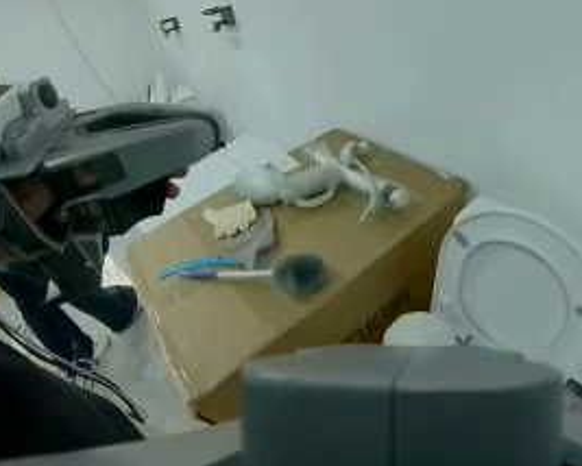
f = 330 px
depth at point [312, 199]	87 cm
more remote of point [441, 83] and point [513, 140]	point [441, 83]
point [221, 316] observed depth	69 cm
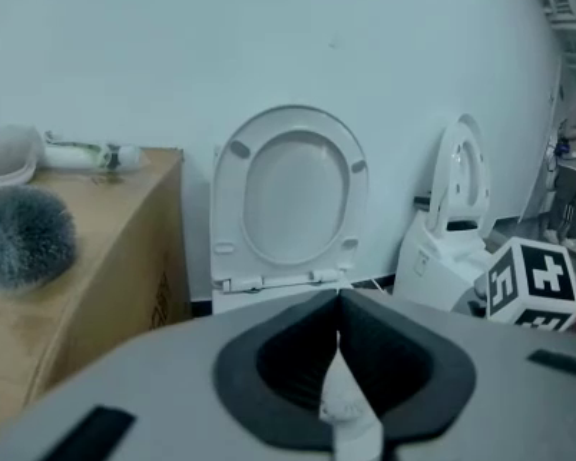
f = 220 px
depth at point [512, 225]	134 cm
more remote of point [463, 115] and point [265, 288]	point [463, 115]
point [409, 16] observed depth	44 cm
